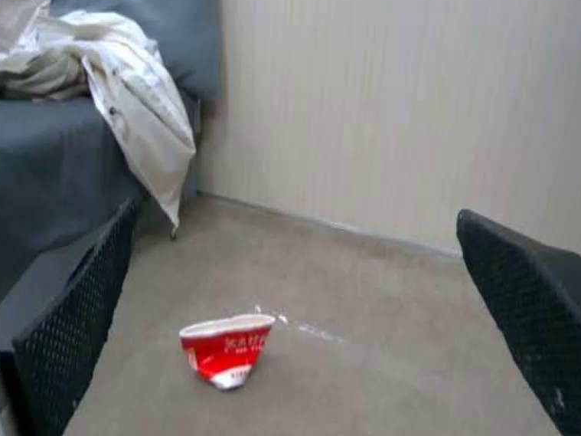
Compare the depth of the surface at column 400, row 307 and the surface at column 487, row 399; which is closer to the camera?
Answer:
the surface at column 487, row 399
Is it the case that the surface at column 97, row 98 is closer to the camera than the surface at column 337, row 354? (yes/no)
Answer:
no
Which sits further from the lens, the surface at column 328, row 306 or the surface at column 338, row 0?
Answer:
the surface at column 338, row 0
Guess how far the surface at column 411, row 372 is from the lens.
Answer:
approx. 67.9 centimetres
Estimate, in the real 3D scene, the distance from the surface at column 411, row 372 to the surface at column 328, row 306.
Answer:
approx. 20.5 centimetres
